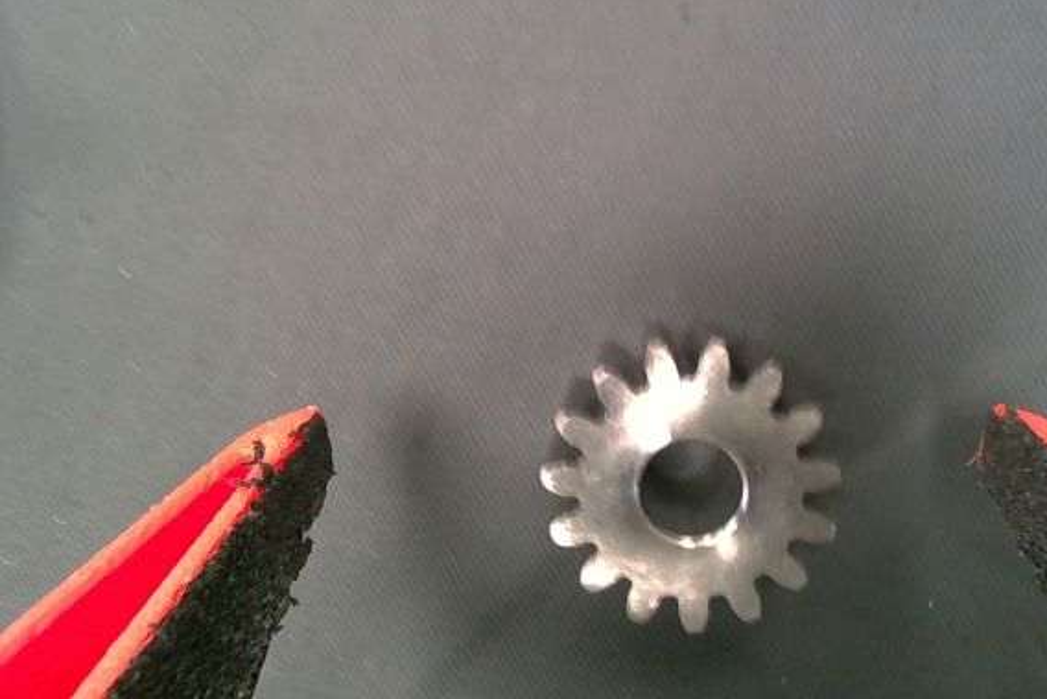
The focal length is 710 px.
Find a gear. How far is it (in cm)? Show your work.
Position in the image: (660, 561)
Edge pixels: (593, 384), (786, 587)
Apparent span = √((786 − 593)² + (587 − 384)²) = 280 px
True span ≈ 4.1 cm
Distance = focal length × true span / apparent span = 710 × 4.1 / 280 = 10.4 cm
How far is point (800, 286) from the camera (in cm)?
12.1
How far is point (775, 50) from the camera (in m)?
0.12
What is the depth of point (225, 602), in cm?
7.1
